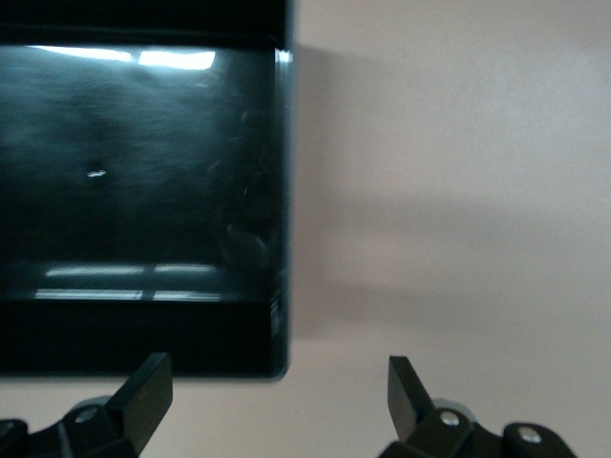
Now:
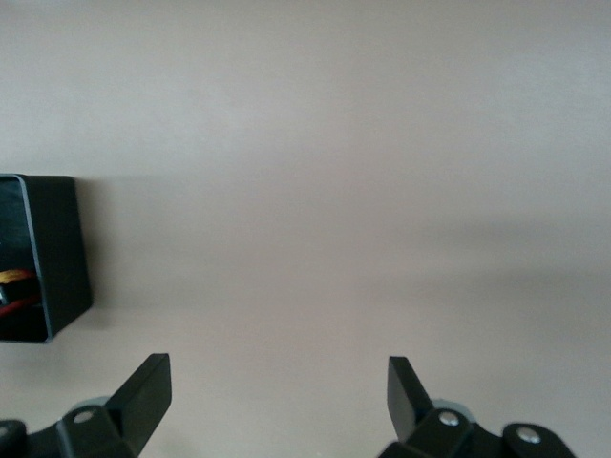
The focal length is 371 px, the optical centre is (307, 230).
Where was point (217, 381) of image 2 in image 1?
out of view
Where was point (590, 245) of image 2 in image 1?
[451, 339]
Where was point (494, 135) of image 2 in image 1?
[347, 152]
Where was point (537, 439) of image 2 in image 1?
on the gripper
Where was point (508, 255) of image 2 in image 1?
[339, 336]
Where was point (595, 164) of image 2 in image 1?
[480, 229]
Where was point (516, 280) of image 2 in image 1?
[346, 371]
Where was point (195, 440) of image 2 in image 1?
out of view
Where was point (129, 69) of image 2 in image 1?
out of view
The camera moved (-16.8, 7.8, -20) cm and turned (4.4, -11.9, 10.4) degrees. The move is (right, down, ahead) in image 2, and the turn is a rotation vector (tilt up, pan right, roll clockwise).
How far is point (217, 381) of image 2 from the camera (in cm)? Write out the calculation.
Match in image 1: out of view, so can't triangulate
Depth by eye ≈ 62.5 cm
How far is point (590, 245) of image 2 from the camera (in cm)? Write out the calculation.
Match in image 1: (451, 339)
Lens distortion: small
With the camera's turn undone = (451, 339) rotated by (-4.4, 11.9, -10.4) degrees = (578, 346)
Disparity in y = 346 − 245 = 101 px
Pixels from centre = 346 − 230 = 116 px
Depth = (focal length × move down − pixels from centre × move ahead) ÷ disparity = (371 × 7.8 − 116 × (-20)) ÷ 101 = (2893.8 − (-2320)) ÷ 101 = 5213.8 ÷ 101 = 51.6 cm
